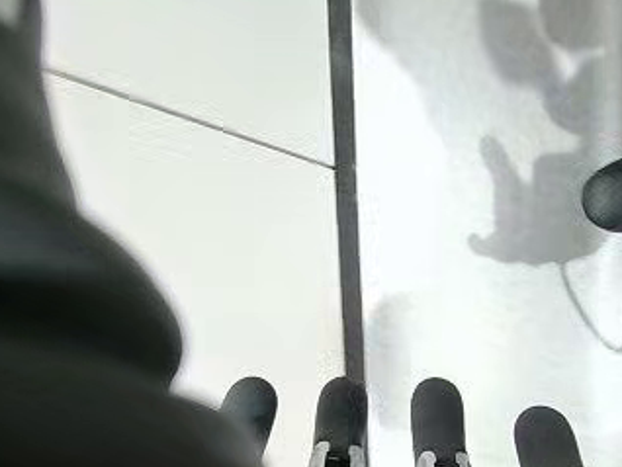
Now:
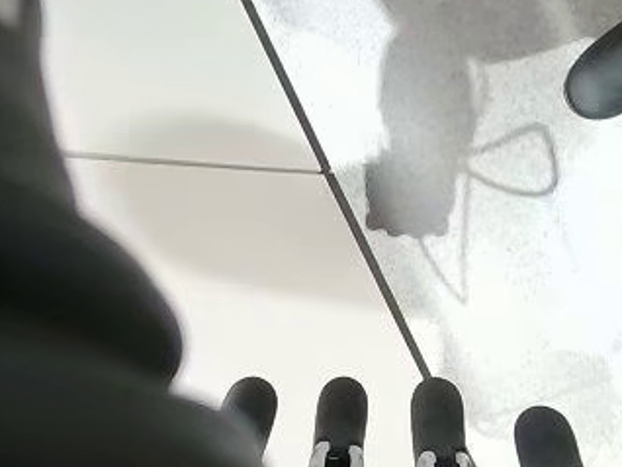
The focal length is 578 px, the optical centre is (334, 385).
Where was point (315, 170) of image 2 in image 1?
[327, 164]
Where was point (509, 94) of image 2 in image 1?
[534, 170]
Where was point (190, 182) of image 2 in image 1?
[159, 131]
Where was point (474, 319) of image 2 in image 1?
[420, 360]
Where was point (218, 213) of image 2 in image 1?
[176, 168]
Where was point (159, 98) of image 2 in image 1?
[165, 45]
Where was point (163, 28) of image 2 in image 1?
out of view
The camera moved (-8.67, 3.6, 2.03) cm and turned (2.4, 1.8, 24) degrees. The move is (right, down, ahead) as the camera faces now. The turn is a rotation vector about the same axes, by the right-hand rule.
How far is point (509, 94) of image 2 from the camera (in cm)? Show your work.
In image 1: (534, 170)
Lens distortion: small
Without the rotation = (534, 170) rotated by (-2.4, -1.8, -24) degrees = (414, 141)
Parallax in x = 414 - 509 = -95 px
Pixels from centre = 414 - 334 = 80 px
Depth = (focal length · move right - pixels from centre · move ahead) / parallax = (578 · (-8.67) - 80 · 2.03) / (-95) = (-5011.26 - 162.4) / (-95) = -5173.66 / (-95) = 54.5 cm
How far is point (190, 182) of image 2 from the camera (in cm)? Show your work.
In image 1: (159, 131)
Lens distortion: small
Without the rotation = (159, 131) rotated by (-2.4, -1.8, -24) degrees = (59, 252)
Parallax in x = 59 - 190 = -131 px
Pixels from centre = 59 - 334 = -275 px
Depth = (focal length · move right - pixels from centre · move ahead) / parallax = (578 · (-8.67) - (-275) · 2.03) / (-131) = (-5011.26 - (-558.25)) / (-131) = -4453.01 / (-131) = 34.0 cm
